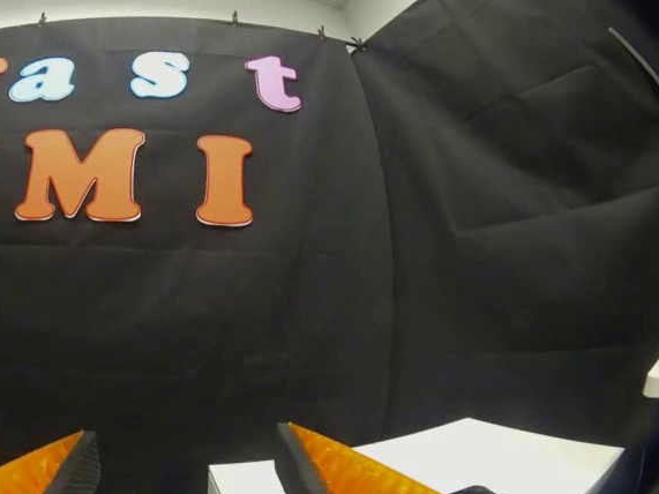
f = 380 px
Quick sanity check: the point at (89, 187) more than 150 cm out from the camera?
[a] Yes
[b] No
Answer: [b] No
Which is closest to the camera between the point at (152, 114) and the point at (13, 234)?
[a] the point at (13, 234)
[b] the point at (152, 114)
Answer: [a] the point at (13, 234)
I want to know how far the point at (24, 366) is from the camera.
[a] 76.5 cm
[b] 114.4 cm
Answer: [a] 76.5 cm
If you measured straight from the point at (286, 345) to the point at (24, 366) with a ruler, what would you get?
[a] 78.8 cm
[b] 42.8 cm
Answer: [a] 78.8 cm
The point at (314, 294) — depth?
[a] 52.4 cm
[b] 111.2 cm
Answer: [b] 111.2 cm
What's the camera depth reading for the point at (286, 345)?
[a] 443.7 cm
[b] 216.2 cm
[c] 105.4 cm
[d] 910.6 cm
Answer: [c] 105.4 cm
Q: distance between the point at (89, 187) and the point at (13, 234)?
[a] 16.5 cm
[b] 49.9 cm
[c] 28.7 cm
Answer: [c] 28.7 cm
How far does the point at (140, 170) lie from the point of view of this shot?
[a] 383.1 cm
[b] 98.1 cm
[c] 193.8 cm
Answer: [b] 98.1 cm
